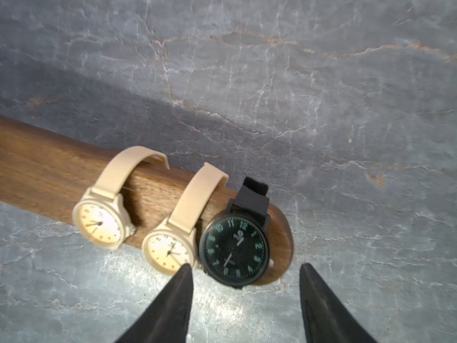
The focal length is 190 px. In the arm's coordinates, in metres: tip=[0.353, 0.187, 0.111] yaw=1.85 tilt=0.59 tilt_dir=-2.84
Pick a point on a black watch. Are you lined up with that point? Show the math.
Black watch: at (234, 245)
Going straight down, the gripper lands at: (245, 270)
Error right in the image ≈ -0.006 m
Error up in the image ≈ 0.012 m
Image right, in the arm's axes = (cos(yaw), sin(yaw)) = (cos(1.85), sin(1.85)) = (-0.276, 0.961)
Image up, in the arm's axes = (-sin(yaw), cos(yaw)) = (-0.961, -0.276)
Move = error right · image right + error up · image up = -0.006 · (-0.276, 0.961) + 0.012 · (-0.961, -0.276) = (-0.010, -0.009) m
Target = tip + move = (0.353, 0.187) + (-0.010, -0.009) = (0.343, 0.178) m
Length of the move = √((-0.010)² + (-0.009)²) = 0.013 m
Lined up (within 0.02 m)? 0.013 < 0.02, so yes
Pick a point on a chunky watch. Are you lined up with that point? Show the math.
Chunky watch: at (101, 218)
Going straight down, the gripper lands at: (245, 270)
Error right in the image ≈ -0.083 m
Error up in the image ≈ 0.024 m
Image right, in the arm's axes = (cos(yaw), sin(yaw)) = (cos(1.85), sin(1.85)) = (-0.276, 0.961)
Image up, in the arm's axes = (-sin(yaw), cos(yaw)) = (-0.961, -0.276)
Move = error right · image right + error up · image up = -0.083 · (-0.276, 0.961) + 0.024 · (-0.961, -0.276) = (0.000, -0.086) m
Target = tip + move = (0.353, 0.187) + (0.000, -0.086) = (0.353, 0.101) m
Length of the move = √(0.000² + (-0.086)²) = 0.086 m
Lined up (within 0.02 m)? 0.086 ≥ 0.02, so no
